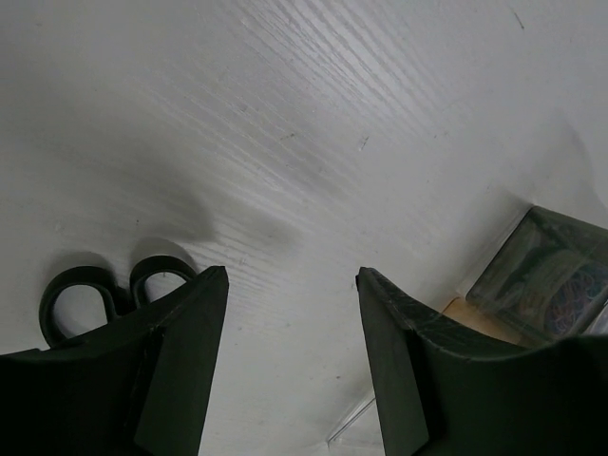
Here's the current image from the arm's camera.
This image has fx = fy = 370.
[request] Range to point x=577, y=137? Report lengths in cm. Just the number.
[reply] 21.1
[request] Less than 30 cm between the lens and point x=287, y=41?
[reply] Yes
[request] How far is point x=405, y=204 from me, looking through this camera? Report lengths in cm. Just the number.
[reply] 18.9
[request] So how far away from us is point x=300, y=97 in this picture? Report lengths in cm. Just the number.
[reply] 14.4
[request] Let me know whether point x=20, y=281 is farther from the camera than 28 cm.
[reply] No
